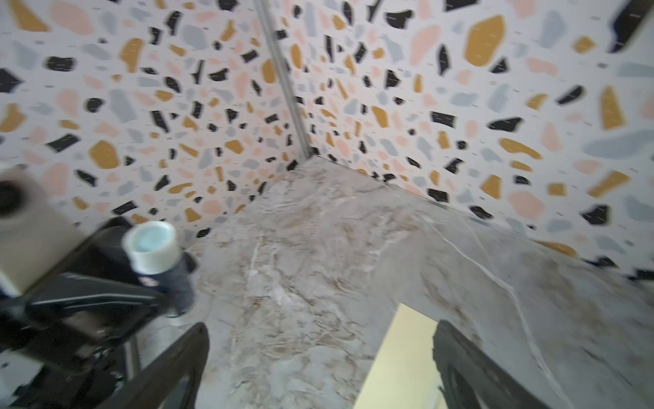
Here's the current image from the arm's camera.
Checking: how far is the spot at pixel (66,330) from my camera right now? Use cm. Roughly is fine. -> 16 cm.
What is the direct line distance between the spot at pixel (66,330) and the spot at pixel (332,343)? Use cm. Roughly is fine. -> 36 cm.
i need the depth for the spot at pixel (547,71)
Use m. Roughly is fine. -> 0.33 m.
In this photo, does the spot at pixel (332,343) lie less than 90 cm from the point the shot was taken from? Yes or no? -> Yes.
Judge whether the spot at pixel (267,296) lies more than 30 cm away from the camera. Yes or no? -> Yes.
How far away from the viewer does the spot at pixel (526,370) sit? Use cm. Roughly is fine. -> 33 cm.
